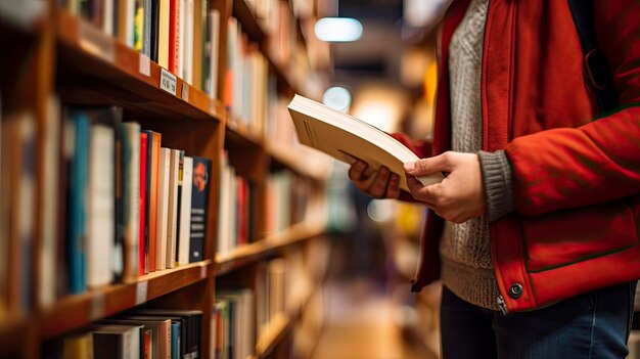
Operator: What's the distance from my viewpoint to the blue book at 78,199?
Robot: 92.7cm
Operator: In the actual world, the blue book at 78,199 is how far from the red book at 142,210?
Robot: 20.5cm
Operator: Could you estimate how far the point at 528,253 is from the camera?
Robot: 104.0cm
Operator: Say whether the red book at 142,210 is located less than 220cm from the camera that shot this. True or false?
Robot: true
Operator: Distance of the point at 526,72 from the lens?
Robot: 109.5cm
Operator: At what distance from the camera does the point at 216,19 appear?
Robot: 146.6cm
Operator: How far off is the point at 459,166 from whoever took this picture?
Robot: 103.9cm
